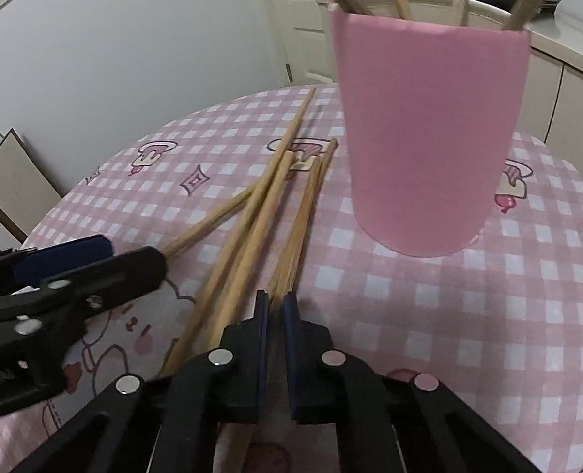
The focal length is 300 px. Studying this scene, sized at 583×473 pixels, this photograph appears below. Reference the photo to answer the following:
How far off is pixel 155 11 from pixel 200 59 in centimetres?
35.8

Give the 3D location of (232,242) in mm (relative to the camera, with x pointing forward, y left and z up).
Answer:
(162, 32, -3)

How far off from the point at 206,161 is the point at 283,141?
66mm

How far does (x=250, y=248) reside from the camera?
0.154 m

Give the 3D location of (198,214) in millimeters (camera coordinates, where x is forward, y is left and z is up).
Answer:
(191, 61, 15)

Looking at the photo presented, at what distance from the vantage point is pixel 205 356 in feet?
0.255

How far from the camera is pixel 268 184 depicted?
0.605ft

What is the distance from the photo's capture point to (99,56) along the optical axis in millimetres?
955

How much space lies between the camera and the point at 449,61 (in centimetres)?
6.4

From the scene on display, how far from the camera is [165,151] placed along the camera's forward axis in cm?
25.7

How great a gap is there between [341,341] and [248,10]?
163.6cm

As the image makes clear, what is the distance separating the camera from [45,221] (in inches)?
9.45

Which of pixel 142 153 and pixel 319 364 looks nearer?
pixel 319 364

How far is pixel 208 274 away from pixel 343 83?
0.385 feet

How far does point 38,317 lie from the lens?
0.059 m

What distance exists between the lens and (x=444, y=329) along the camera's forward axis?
4.51 inches

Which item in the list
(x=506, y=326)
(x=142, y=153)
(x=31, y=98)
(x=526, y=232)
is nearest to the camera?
(x=506, y=326)

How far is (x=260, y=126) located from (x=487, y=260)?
0.202 metres

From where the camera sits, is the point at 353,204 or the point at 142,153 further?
the point at 142,153

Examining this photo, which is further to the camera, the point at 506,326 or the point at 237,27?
the point at 237,27

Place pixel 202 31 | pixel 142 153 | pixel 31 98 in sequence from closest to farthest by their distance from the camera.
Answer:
pixel 142 153, pixel 31 98, pixel 202 31

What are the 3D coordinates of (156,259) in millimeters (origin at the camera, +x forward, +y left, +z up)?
(111, 54, -10)

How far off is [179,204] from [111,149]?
140.8 cm
